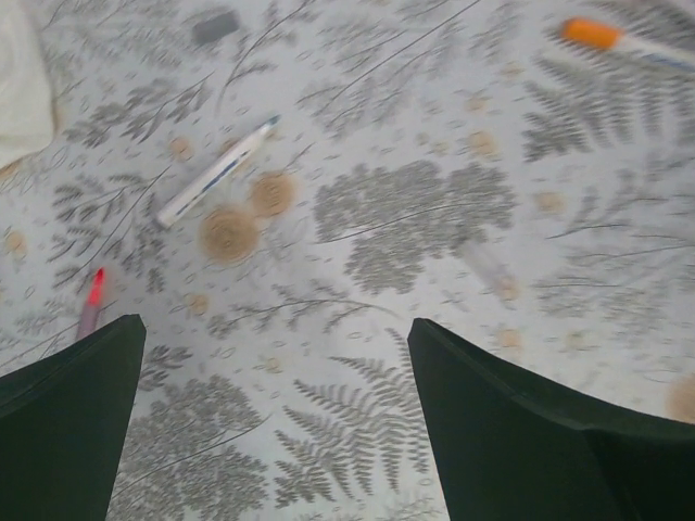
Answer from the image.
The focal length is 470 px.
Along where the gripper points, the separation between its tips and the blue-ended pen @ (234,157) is 17.2 cm.
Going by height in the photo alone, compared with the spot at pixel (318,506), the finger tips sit higher.
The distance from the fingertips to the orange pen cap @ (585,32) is 29.3 cm.
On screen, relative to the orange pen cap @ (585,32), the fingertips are lower.
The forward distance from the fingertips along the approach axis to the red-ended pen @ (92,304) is 10.5 cm.
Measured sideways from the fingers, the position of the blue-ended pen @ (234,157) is 3.2 cm to the left.
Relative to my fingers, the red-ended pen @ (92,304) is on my left.
